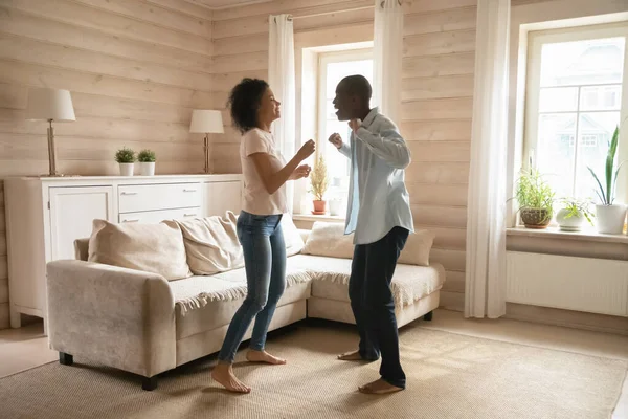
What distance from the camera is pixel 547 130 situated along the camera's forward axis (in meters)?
4.27

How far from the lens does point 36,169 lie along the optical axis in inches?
159

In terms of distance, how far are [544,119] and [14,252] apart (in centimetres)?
384

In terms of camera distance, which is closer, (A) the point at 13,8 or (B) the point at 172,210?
(A) the point at 13,8

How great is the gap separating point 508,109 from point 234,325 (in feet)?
8.30

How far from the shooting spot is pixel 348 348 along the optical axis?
3.45 meters

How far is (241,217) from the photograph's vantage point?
2.80m

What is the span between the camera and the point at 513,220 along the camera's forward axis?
430cm

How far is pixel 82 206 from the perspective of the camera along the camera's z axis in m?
3.85

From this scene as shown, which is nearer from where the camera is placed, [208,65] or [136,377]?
[136,377]

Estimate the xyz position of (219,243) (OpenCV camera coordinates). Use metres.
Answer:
(-0.61, 0.22, 3.73)

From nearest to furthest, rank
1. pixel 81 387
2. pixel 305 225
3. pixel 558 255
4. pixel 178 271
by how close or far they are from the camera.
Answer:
pixel 81 387, pixel 178 271, pixel 558 255, pixel 305 225

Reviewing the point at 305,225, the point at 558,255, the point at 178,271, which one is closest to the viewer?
the point at 178,271

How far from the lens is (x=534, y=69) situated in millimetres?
4250

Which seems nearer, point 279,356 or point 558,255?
point 279,356

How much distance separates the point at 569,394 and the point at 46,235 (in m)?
3.14

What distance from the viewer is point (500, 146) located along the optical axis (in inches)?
159

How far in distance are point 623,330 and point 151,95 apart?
4.00m

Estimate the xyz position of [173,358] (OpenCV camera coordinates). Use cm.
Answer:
(-69, 73, 284)

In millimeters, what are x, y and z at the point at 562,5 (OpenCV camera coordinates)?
(1673, -1370, 3895)

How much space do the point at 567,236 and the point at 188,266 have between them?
2539mm

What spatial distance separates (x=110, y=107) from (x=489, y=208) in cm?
298

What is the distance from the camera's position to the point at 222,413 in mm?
2535
